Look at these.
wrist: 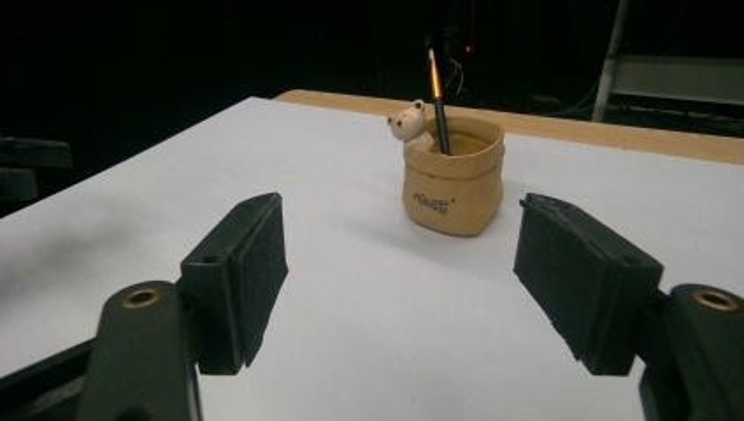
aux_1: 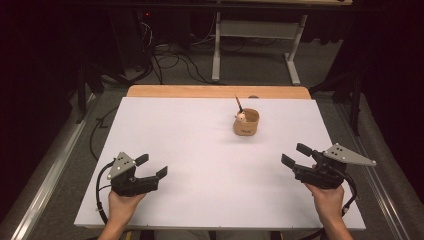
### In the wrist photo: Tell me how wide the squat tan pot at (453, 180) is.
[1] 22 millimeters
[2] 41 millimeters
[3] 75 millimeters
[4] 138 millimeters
3

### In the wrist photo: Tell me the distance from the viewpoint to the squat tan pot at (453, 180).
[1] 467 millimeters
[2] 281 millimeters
2

